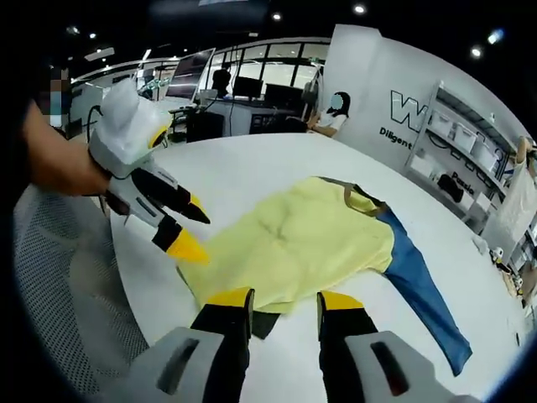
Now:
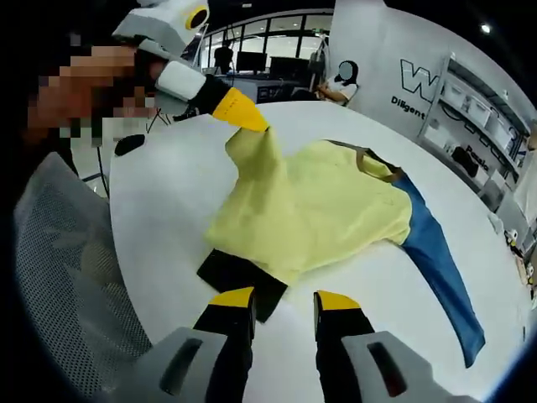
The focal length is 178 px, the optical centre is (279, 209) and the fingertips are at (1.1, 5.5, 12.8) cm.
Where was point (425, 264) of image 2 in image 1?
[406, 289]
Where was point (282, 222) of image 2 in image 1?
[273, 254]
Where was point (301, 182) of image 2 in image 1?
[291, 217]
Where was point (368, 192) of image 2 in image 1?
[354, 226]
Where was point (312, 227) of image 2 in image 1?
[302, 259]
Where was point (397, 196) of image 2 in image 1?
[380, 229]
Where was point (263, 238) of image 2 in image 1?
[255, 268]
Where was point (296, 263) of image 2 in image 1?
[287, 293]
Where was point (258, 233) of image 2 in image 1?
[249, 264]
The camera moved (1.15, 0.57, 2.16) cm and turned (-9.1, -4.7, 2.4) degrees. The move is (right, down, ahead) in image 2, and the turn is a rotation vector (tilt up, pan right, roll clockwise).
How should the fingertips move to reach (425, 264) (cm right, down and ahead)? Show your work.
In image 1: (406, 289)
Lens distortion: too large to triangulate
Depth ≈ 19.1 cm
Right of the camera ≈ 22.2 cm
Down from the camera ≈ 8.3 cm
From the fingertips = (right, down, depth) - fingertips = (22.2, 8.3, 19.1) - (1.1, 5.5, 12.8) = (21.1, 2.8, 6.3) cm
Would closing now pinch that exact spot? no
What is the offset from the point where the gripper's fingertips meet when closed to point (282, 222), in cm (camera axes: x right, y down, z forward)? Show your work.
In image 1: (273, 254)
Lens distortion: small
Corrected for the turn = (273, 254) rotated by (9.1, 4.7, -2.4) degrees = (289, 225)
Parallax in x = 289 - 282 = 7 px, too small to triangulate
Depth ≈ 15.4 cm
Right of the camera = (x - centre x) × depth / focal length = (282 - 279) × 15.4 / 178 = 0.3 cm
Down from the camera = (y - centre y) × depth / focal length = (222 - 209) × 15.4 / 178 = 1.1 cm
From the fingertips = (right, down, depth) - fingertips = (0.3, 1.1, 15.4) - (1.1, 5.5, 12.8) = (-0.8, -4.4, 2.6) cm
Would closing now pinch that exact spot? no
